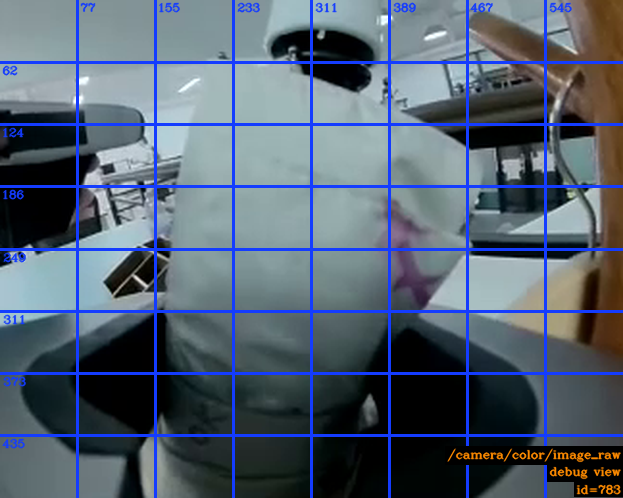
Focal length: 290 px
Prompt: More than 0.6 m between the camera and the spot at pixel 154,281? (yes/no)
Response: No.

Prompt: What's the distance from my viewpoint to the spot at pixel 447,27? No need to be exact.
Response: 4.6 m.

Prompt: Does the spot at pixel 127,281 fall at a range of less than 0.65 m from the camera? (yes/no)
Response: Yes.

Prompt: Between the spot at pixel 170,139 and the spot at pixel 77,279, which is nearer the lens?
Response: The spot at pixel 77,279.

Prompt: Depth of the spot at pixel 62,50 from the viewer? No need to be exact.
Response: 1.9 m.

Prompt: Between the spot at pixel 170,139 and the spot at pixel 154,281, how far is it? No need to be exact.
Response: 6.3 m.

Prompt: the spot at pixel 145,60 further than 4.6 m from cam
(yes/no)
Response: No.

